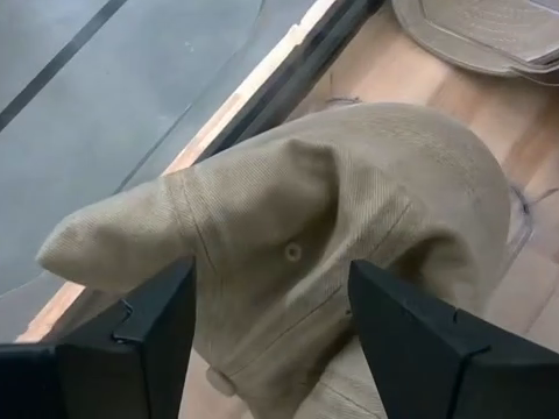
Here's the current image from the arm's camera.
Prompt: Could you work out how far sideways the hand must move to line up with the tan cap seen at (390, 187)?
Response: Something like 1.3 inches to the right.

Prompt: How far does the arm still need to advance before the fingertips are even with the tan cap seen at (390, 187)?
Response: Approximately 0.7 inches.

